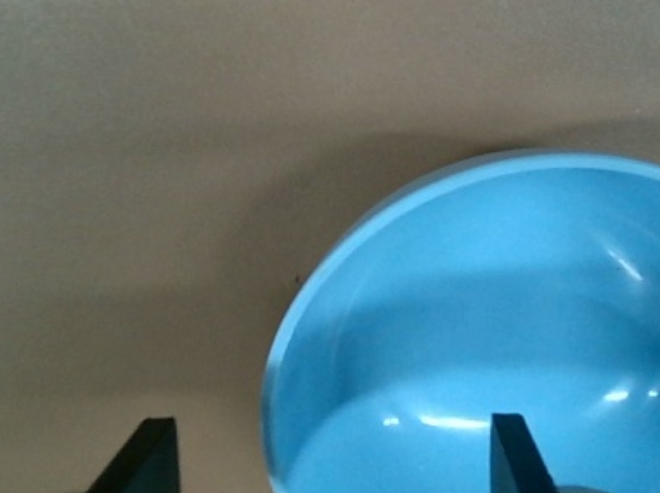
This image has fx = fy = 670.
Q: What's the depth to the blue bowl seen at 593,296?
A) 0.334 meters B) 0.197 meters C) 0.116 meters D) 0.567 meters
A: B)
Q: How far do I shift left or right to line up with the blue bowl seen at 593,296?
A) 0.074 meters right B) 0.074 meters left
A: A)
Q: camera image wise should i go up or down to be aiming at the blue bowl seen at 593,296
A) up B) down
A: A)
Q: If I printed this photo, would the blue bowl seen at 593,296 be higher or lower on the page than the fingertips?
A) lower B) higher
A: B)
